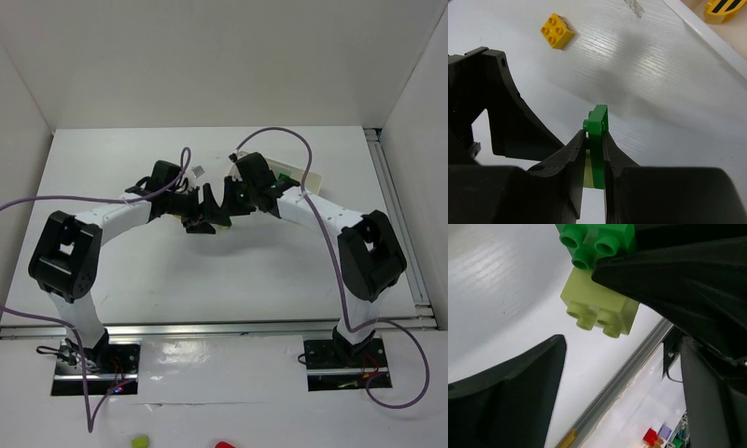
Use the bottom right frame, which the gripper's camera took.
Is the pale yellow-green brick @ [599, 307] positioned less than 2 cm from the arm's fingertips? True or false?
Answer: False
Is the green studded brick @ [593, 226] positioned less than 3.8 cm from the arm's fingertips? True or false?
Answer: False
